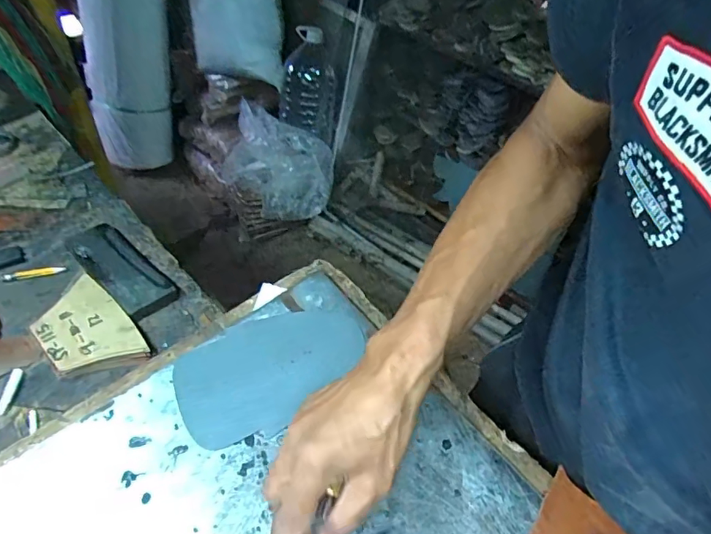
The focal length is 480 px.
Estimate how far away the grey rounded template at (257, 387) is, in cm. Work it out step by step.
Edges: (183, 423), (357, 324)
Real size across the view ≈ 17.5 cm
Size in pixels = √((357 - 183)² + (423 - 324)²) = 200 px
Distance = focal length × real size / size in pixels = 480 × 17.5 / 200 = 42.0 cm
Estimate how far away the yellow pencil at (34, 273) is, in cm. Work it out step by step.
Edges: (1, 278), (66, 268)
Real size across the view ≈ 7.1 cm
Size in pixels = √((66 - 1)² + (278 - 268)²) = 66 px
Distance = focal length × real size / size in pixels = 480 × 7.1 / 66 = 51.6 cm
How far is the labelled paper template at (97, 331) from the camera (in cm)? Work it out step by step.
Edges: (79, 276), (149, 356)
Real size across the view ≈ 10.2 cm
Size in pixels = √((149 - 79)² + (356 - 276)²) = 106 px
Distance = focal length × real size / size in pixels = 480 × 10.2 / 106 = 46.2 cm
